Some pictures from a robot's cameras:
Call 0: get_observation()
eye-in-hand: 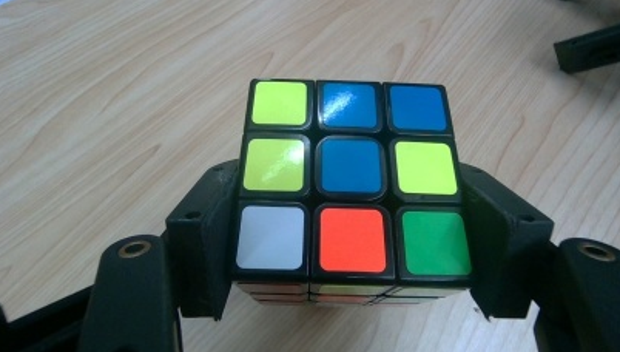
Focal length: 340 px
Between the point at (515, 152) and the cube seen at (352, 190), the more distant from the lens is the point at (515, 152).
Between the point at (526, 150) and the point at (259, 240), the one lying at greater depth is the point at (526, 150).
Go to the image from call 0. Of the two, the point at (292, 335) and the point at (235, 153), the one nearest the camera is the point at (292, 335).
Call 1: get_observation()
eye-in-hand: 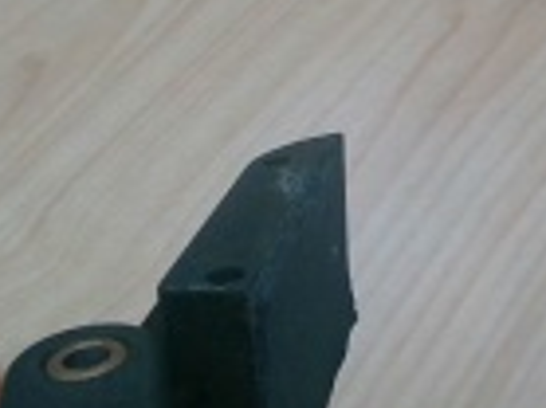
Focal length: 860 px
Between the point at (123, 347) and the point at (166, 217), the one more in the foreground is the point at (123, 347).
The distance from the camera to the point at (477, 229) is 22.6cm.
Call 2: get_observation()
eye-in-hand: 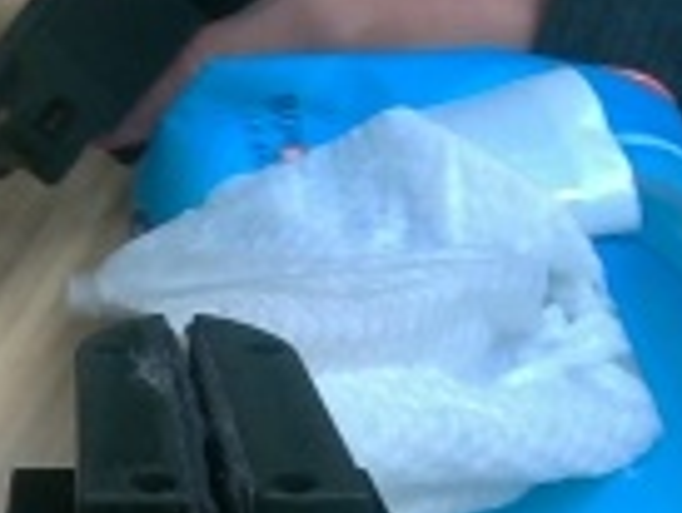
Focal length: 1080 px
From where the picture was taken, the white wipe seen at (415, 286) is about 17.3cm away.
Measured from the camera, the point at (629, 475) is 18.6cm away.
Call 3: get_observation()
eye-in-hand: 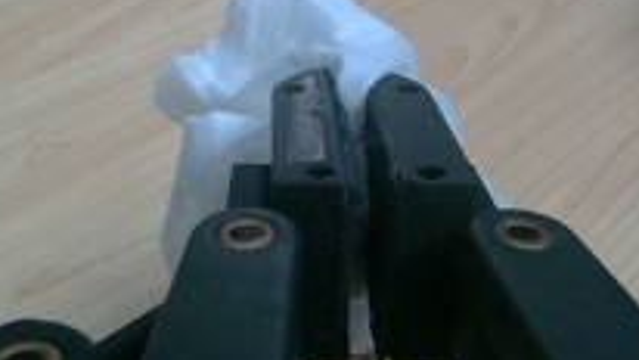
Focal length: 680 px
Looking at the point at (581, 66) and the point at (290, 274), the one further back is the point at (581, 66).
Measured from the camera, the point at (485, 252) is 7.1cm away.
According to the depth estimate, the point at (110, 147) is 30.2cm from the camera.
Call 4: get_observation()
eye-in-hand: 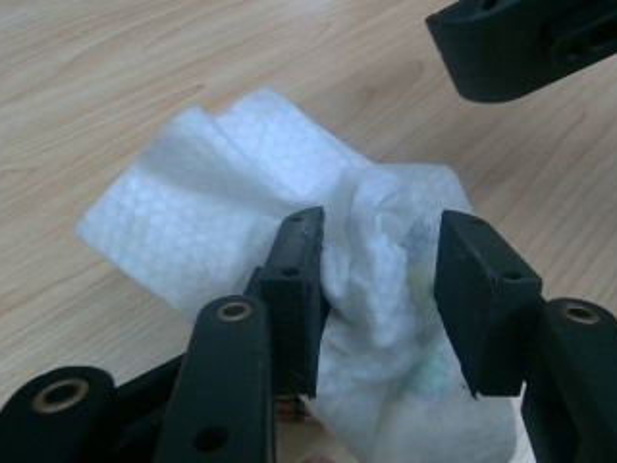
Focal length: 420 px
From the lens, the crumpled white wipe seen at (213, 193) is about 8.9cm away.
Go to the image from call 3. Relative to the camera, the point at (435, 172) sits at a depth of 8.1cm.
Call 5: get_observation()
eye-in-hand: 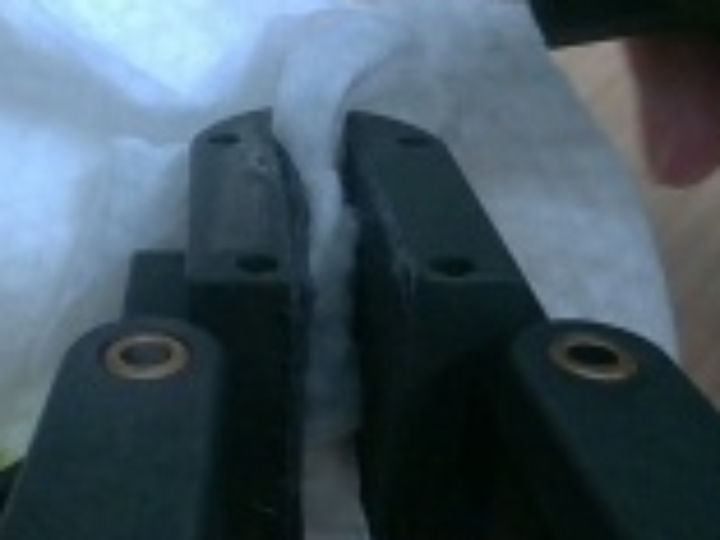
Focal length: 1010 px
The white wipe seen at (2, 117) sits 9.0cm from the camera.
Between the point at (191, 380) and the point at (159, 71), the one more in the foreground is the point at (191, 380).
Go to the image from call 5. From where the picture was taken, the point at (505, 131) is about 10.6cm away.
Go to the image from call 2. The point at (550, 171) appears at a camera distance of 21.5cm.
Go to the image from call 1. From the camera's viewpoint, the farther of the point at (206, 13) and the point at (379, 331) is the point at (206, 13).
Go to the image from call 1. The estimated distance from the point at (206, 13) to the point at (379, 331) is 12.5cm.
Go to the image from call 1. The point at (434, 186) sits 23.6cm from the camera.
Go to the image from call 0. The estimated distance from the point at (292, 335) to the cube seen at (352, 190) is 9.7cm.
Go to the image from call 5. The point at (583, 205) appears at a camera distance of 10.4cm.
